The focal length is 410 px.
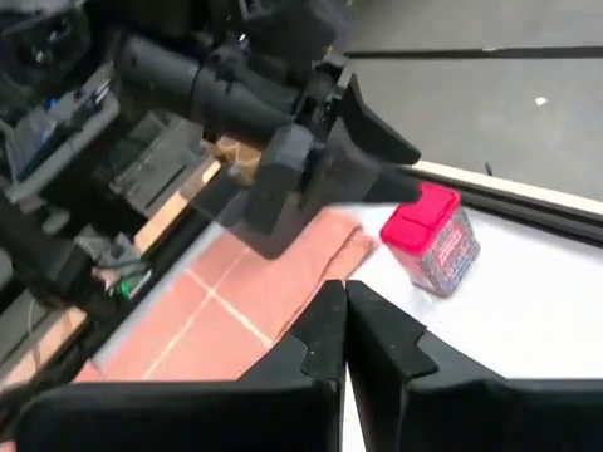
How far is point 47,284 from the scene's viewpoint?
0.532 metres

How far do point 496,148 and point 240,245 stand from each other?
1384mm

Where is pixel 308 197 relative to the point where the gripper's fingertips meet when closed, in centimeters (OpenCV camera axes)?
(-0.8, -3.6, 13.2)

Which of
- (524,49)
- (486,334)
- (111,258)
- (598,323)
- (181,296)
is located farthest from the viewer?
(524,49)

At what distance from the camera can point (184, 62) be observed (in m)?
0.245

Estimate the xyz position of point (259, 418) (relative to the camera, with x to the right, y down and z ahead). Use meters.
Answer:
(-0.004, 0.017, 0.036)

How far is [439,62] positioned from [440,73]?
4.48 inches

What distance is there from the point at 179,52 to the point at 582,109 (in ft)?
5.639

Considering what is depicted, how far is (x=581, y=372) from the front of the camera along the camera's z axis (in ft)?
0.927

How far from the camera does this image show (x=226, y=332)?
0.492 metres

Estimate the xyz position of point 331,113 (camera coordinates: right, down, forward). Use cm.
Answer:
(2.2, -8.2, 29.9)

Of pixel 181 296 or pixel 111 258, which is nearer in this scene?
pixel 181 296

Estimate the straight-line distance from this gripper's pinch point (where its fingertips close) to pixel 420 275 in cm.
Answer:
26.6

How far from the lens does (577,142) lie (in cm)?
142.8

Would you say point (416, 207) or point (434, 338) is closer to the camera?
point (434, 338)

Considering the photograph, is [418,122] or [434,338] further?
[418,122]

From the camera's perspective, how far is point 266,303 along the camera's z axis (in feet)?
1.589

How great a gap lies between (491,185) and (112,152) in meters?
0.824

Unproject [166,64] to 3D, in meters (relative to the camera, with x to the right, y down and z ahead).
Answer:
(-0.080, -0.096, 0.244)

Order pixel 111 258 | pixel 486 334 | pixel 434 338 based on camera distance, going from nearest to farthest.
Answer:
pixel 434 338 → pixel 486 334 → pixel 111 258

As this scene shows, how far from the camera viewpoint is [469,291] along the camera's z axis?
36.2cm

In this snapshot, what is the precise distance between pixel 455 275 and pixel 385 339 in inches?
12.49

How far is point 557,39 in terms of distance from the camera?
5.885 feet

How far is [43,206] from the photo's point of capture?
868mm

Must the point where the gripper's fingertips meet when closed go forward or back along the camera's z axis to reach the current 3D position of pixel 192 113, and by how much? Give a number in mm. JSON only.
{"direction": "forward", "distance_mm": 152}

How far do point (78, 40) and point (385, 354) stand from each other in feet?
0.812

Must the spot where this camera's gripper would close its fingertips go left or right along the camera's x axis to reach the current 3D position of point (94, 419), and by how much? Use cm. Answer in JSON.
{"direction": "left", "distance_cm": 3.1}
